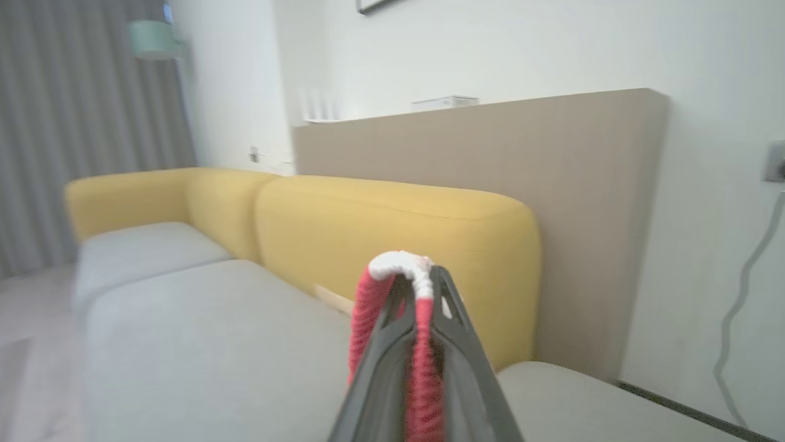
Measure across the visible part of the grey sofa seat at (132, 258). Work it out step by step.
Physical span: about 61.9 cm
Opposite edges: (75, 282), (199, 232)
Apparent span = sqrt((199 - 75)^2 + (282 - 232)^2) = 134 px
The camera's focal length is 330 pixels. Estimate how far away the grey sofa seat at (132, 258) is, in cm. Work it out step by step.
Depth = focal length * physical span / apparent span = 330 * 61.9 / 134 = 152.4 cm
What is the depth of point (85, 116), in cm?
247.0
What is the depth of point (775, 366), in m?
0.77
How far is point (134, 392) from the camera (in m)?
0.62
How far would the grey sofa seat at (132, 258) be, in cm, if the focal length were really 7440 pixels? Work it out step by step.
Depth = focal length * physical span / apparent span = 7440 * 61.9 / 134 = 3436.8 cm
